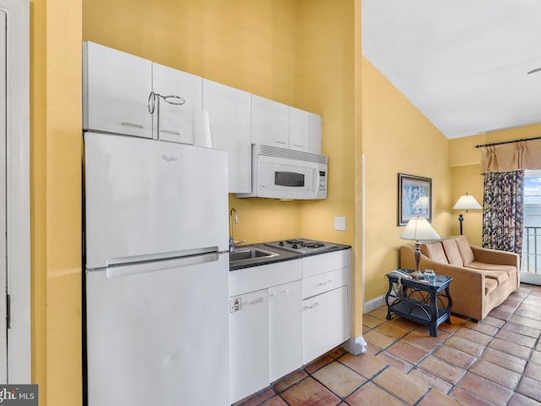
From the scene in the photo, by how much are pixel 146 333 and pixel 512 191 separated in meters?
5.46

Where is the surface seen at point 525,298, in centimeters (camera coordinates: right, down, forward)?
(368, 137, 354)

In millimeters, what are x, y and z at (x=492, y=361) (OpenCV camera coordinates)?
(1909, 1361, 2106)

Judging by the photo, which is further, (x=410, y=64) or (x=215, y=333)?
(x=410, y=64)

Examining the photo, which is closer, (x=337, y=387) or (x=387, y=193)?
(x=337, y=387)

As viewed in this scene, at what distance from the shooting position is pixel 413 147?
3.92 metres

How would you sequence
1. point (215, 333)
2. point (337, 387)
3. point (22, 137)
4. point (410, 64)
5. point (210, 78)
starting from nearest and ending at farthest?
point (22, 137)
point (215, 333)
point (337, 387)
point (210, 78)
point (410, 64)

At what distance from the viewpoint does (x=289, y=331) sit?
6.07 feet

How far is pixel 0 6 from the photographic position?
3.15 ft

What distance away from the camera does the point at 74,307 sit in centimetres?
105

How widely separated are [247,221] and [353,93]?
1507mm

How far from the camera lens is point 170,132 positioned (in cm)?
167

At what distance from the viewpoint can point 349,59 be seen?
7.40 feet

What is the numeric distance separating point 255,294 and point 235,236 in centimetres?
72

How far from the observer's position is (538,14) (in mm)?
2279

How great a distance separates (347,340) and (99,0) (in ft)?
10.7

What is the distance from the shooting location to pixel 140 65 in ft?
5.13

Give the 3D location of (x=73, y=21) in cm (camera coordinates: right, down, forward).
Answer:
(-81, -75, 105)

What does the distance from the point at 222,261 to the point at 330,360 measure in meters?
1.48

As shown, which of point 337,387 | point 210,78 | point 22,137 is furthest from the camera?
point 210,78

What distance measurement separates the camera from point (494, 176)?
425cm

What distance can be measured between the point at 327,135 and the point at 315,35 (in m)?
1.10
